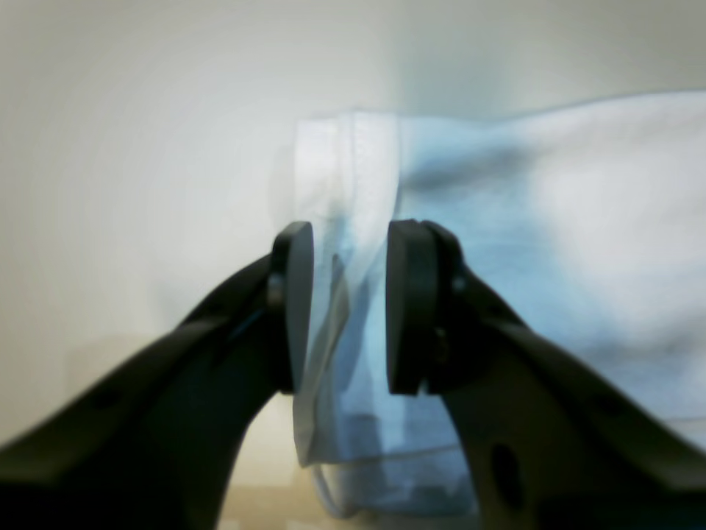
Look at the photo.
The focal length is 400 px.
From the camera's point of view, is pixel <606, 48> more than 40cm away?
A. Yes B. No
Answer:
B. No
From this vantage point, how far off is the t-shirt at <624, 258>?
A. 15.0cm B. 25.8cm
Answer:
A. 15.0cm
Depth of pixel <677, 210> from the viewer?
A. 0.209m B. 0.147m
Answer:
B. 0.147m
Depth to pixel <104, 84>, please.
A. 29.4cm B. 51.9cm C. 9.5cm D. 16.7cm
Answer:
D. 16.7cm
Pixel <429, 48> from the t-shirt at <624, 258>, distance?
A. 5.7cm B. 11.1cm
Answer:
B. 11.1cm
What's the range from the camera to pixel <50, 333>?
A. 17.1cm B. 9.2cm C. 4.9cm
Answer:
A. 17.1cm
